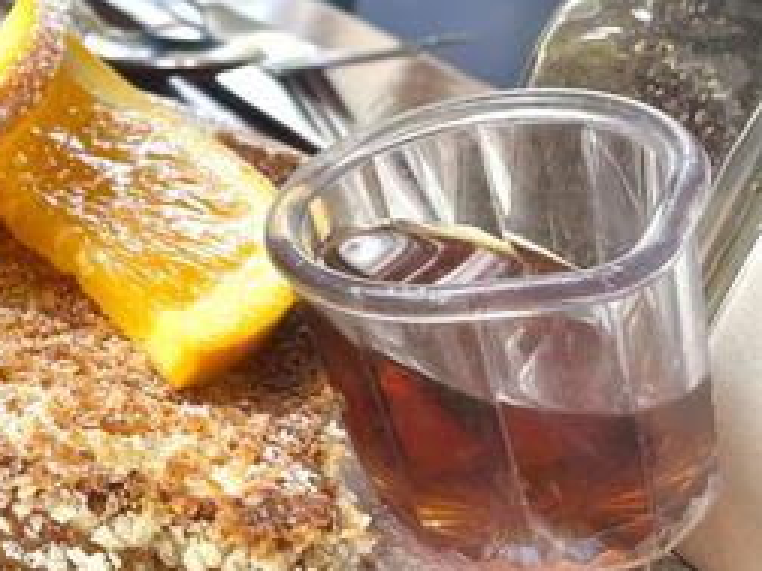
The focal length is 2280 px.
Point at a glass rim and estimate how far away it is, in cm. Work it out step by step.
Pixel: (494, 294)
Endpoints: (267, 243), (706, 179)
Size in the image = √((706 - 267)² + (243 - 179)²) = 444 px
Physical size ≈ 5.5 cm
Distance = focal length × physical size / size in the image = 2280 × 5.5 / 444 = 28.2 cm
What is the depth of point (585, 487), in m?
0.28
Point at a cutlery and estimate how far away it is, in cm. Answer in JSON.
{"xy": [140, 10], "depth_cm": 46.2}
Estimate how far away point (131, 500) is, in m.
0.28
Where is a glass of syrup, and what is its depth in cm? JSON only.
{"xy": [518, 330], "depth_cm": 27.7}
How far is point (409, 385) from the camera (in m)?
0.28
